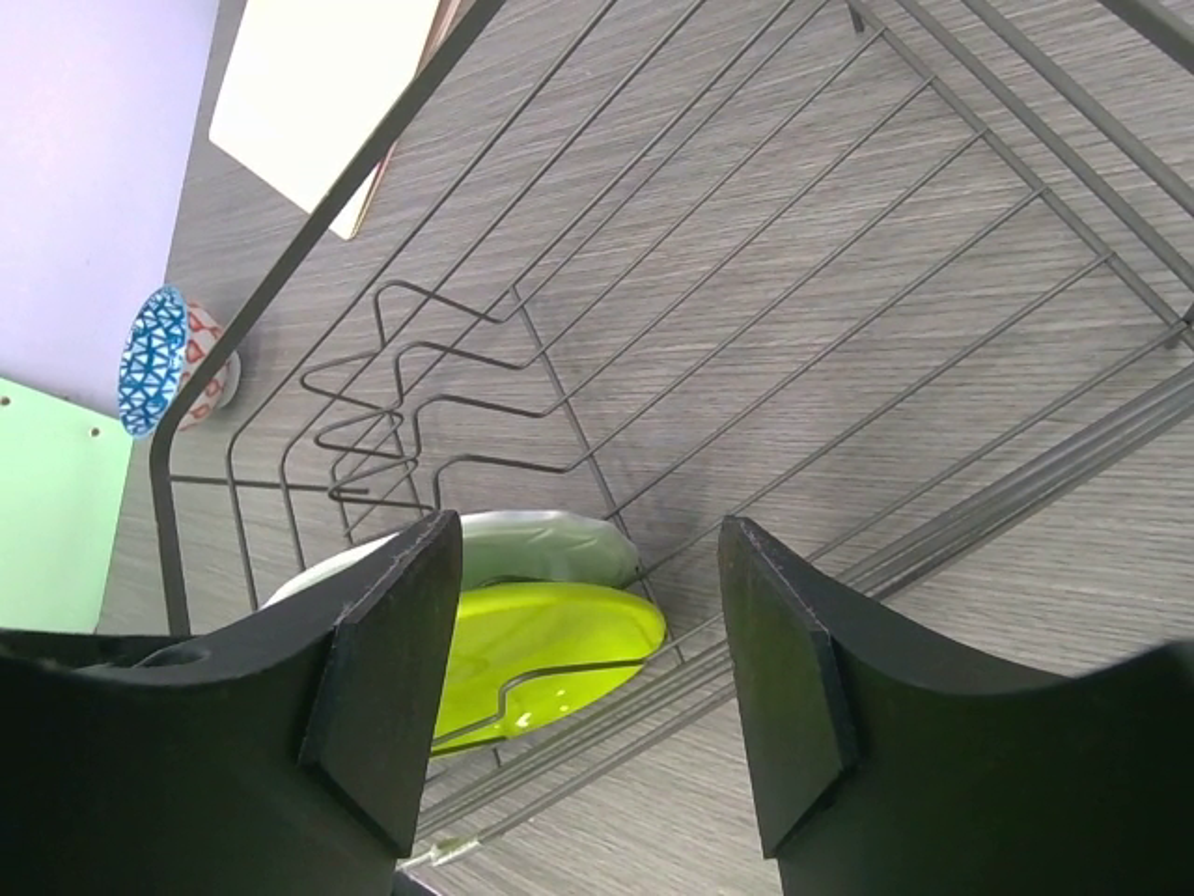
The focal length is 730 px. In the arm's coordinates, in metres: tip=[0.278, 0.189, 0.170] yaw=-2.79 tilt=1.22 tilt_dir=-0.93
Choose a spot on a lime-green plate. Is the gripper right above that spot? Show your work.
Lime-green plate: at (519, 630)
Spot straight below the gripper: (853, 579)
Offset right in the image ≈ -0.079 m
Offset up in the image ≈ -0.018 m
Image right, in the arm's axes = (cos(yaw), sin(yaw)) = (cos(-2.79), sin(-2.79)) = (-0.939, -0.344)
Image up, in the arm's axes = (-sin(yaw), cos(yaw)) = (0.344, -0.939)
Move = offset right * image right + offset up * image up = -0.079 * (-0.939, -0.344) + (-0.018) * (0.344, -0.939) = (0.068, 0.044) m
Goal = tip + move = (0.278, 0.189) + (0.068, 0.044) = (0.346, 0.233) m
Distance to move = sqrt(0.068^2 + 0.044^2) = 0.081 m
Lined up (within 0.02 m)? 0.081 >= 0.02, so no
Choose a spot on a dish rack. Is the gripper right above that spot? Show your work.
Dish rack: at (579, 355)
Spot straight below the gripper: (853, 579)
Offset right in the image ≈ -0.125 m
Offset up in the image ≈ 0.114 m
Image right, in the arm's axes = (cos(yaw), sin(yaw)) = (cos(-2.79), sin(-2.79)) = (-0.939, -0.344)
Image up, in the arm's axes = (-sin(yaw), cos(yaw)) = (0.344, -0.939)
Move = offset right * image right + offset up * image up = -0.125 * (-0.939, -0.344) + 0.114 * (0.344, -0.939) = (0.157, -0.064) m
Goal = tip + move = (0.278, 0.189) + (0.157, -0.064) = (0.435, 0.125) m
Distance to move = sqrt(0.157^2 + (-0.064)^2) = 0.170 m
Lined up (within 0.02 m)? 0.170 >= 0.02, so no
